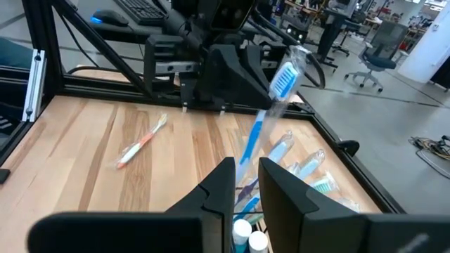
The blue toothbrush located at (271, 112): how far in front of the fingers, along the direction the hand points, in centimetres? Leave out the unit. 11.4
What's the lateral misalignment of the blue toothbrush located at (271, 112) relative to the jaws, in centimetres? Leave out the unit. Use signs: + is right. 3.3
